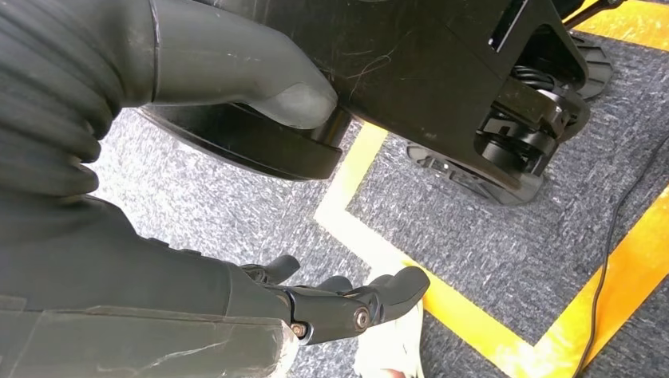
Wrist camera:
distance from camera to the spot at (564, 350): 51.9 centimetres.
depth of the spot at (332, 62): 13.0 centimetres.
the spot at (316, 360) range from camera: 75.3 centimetres.
the spot at (633, 37) camera distance: 52.8 centimetres.
depth to the carpet located at (556, 238): 54.5 centimetres.
the spot at (309, 216) camera range: 82.8 centimetres.
farther target (the spot at (659, 194), the spot at (389, 52)): The spot at (659, 194).
Distance (the carpet located at (556, 238), the spot at (332, 62)): 56.1 centimetres.
